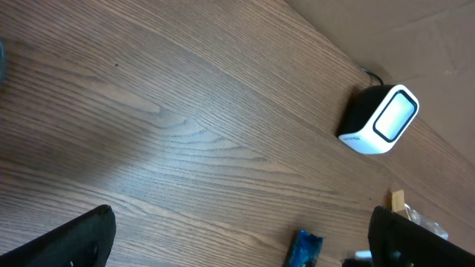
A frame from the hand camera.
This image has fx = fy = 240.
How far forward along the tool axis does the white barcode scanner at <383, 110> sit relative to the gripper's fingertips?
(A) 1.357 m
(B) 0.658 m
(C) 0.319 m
C
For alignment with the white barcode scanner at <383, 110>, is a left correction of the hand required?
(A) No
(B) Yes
A
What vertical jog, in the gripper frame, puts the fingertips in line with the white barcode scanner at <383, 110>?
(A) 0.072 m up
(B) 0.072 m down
B
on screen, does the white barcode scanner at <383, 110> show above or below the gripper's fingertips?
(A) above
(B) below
A
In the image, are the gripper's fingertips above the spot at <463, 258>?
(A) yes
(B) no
A
